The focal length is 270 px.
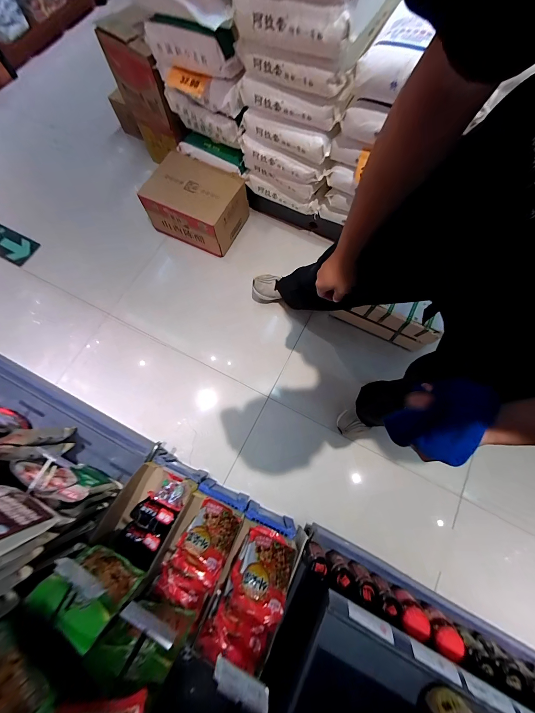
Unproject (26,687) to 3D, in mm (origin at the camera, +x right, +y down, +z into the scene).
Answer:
(-345, 473, 384)

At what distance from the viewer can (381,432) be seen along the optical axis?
1.02 metres

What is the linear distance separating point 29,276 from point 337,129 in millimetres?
1473

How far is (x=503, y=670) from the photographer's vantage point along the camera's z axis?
2.310 feet

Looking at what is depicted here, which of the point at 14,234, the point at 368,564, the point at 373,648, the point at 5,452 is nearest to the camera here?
the point at 373,648

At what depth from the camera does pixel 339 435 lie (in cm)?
106.7

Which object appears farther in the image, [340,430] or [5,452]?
[340,430]

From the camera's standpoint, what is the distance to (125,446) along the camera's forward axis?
90.0 centimetres

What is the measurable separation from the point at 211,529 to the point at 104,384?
2.615ft

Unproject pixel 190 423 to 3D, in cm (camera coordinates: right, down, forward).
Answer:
(-33.3, 29.0, 115.6)

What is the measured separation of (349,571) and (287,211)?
1391mm

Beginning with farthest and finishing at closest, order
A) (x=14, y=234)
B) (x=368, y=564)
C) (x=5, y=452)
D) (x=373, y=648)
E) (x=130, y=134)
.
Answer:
1. (x=130, y=134)
2. (x=14, y=234)
3. (x=368, y=564)
4. (x=5, y=452)
5. (x=373, y=648)

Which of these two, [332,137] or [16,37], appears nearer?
[332,137]

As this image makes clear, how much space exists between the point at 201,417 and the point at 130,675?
30.72 inches

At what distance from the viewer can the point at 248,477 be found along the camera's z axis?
1021 mm

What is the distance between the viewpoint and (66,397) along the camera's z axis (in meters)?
1.05

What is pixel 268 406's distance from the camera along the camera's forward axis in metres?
1.09

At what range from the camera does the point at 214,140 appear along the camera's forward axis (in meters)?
1.12

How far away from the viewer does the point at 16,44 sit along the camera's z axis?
1.67 metres

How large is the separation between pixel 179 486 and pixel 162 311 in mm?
794

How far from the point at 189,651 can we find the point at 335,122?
1.46m

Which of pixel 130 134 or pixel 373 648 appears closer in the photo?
pixel 373 648

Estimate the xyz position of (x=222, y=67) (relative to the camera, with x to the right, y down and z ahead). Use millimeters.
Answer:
(-137, -878, 816)
